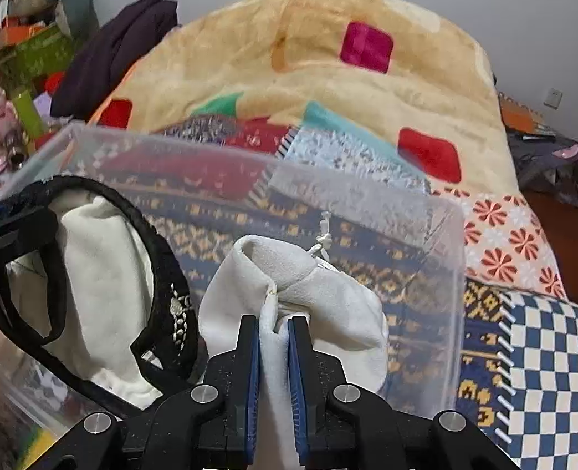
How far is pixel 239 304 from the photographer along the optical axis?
12.6 cm

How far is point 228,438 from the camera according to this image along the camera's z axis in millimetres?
64

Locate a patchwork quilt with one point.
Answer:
(555, 365)

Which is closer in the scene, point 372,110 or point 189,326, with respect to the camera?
point 189,326

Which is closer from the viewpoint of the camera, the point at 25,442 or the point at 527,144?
the point at 25,442

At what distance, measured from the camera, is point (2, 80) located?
1.03 m

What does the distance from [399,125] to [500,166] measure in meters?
0.17

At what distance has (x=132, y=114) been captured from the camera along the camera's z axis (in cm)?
53.9

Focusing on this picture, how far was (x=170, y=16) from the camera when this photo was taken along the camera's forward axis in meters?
0.72

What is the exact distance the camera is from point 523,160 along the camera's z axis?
1.02m

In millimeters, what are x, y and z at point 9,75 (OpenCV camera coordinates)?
(-1238, -737, 1028)

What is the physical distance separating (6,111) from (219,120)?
35.88 inches

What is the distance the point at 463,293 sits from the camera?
126mm

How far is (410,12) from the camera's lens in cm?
52.3

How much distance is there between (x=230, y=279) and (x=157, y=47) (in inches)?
27.56

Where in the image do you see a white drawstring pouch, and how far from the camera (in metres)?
(311, 298), 0.129 metres

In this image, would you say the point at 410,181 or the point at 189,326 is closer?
the point at 189,326

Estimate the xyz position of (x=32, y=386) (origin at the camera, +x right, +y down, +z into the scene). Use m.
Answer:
(-0.160, 0.095, 0.155)

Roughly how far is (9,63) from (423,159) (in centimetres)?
164.8
